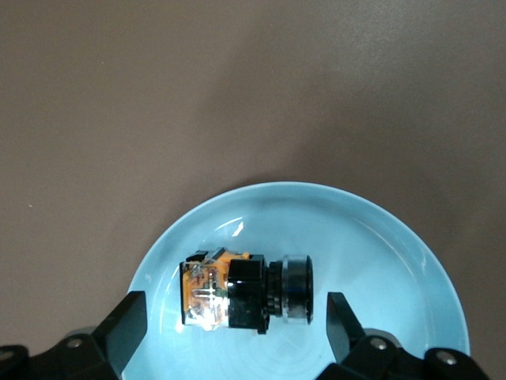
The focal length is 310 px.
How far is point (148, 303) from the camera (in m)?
0.17
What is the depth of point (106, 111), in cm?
18.2
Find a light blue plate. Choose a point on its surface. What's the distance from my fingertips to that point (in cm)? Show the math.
Where the fingertips would meet: at (236, 309), depth ≈ 16.4 cm
Light blue plate: at (369, 257), depth ≈ 16.4 cm
Ahead = object depth - fingertip depth = 16.4 - 16.4 = 0.0 cm
Right of the fingertips ≈ 7.2 cm
Down from the fingertips ≈ -2.8 cm
Straight-line distance = √(ahead² + right² + down²) = √(0.0² + 7.2² + (-2.8)²) = 7.7 cm
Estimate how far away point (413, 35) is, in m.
0.17
